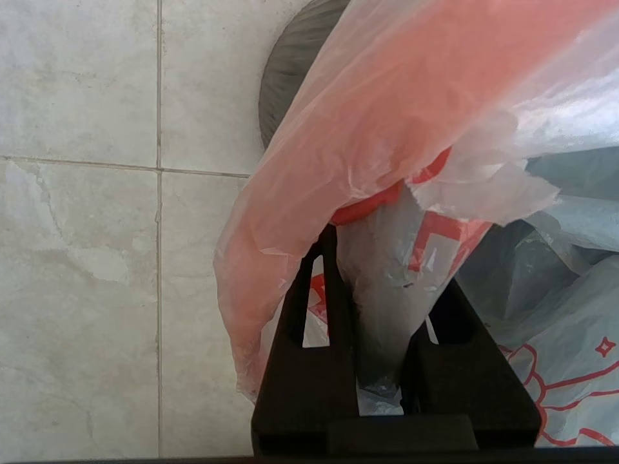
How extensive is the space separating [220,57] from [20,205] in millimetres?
197

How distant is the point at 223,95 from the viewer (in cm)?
33.7

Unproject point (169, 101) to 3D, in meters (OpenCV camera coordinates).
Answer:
(-0.109, -0.102, 0.331)

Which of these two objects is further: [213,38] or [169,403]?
[169,403]

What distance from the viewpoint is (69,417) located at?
418 millimetres

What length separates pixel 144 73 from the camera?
0.320m

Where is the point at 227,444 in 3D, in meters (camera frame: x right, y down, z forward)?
(-0.093, 0.243, 0.476)

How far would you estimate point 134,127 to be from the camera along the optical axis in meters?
0.333

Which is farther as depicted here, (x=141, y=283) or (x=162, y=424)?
(x=162, y=424)

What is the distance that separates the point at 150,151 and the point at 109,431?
296mm

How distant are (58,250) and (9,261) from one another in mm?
39

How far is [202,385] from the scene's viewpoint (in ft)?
1.436

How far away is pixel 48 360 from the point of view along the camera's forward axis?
1.287 feet

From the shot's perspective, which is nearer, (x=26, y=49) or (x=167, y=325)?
(x=26, y=49)

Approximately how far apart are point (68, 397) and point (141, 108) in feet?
0.946

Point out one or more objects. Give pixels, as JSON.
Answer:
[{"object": "bag", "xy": [383, 303]}]

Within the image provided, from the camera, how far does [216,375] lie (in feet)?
1.433

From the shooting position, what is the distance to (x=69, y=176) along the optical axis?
33.7 centimetres
